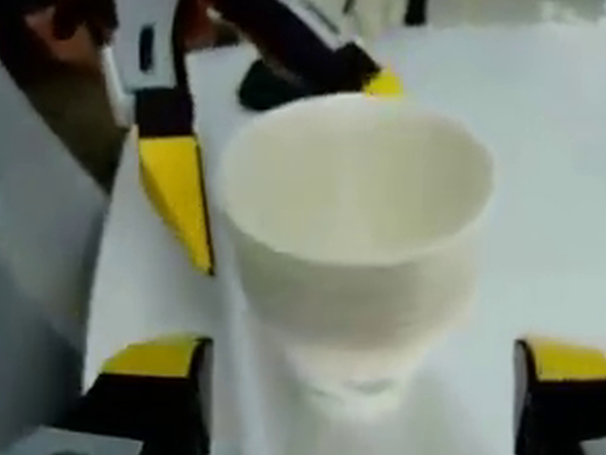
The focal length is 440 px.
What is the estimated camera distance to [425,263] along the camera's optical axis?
0.307 feet

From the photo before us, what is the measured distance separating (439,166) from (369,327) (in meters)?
0.053

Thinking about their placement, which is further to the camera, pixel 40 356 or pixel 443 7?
pixel 443 7

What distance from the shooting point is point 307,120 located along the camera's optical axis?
13.2cm

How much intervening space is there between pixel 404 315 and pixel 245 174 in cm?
5.6

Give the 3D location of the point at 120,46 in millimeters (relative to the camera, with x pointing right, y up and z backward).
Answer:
(-76, 70, -157)

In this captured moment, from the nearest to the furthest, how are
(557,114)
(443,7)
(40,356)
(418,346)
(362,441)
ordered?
(418,346), (362,441), (40,356), (557,114), (443,7)

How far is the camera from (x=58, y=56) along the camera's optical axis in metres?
0.687

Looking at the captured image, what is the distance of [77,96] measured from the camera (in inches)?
26.94

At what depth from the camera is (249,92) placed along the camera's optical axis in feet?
1.185

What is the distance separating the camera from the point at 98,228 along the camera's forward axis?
0.915 ft

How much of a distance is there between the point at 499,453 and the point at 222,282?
155 mm

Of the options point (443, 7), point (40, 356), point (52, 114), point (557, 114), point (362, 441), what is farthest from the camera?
point (443, 7)

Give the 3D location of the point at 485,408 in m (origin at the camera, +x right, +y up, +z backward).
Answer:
(0.072, -0.079, -0.162)

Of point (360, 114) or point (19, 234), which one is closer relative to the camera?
point (360, 114)

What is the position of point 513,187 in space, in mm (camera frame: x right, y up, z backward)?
(138, 23, -264)

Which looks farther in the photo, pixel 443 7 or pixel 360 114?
pixel 443 7

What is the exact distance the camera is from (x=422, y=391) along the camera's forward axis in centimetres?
17.2

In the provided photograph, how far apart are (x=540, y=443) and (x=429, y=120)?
97 millimetres

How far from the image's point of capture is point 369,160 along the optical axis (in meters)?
0.138

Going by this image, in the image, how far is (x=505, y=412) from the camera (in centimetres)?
15.8

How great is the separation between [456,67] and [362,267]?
15.34 inches

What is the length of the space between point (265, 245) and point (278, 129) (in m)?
0.044
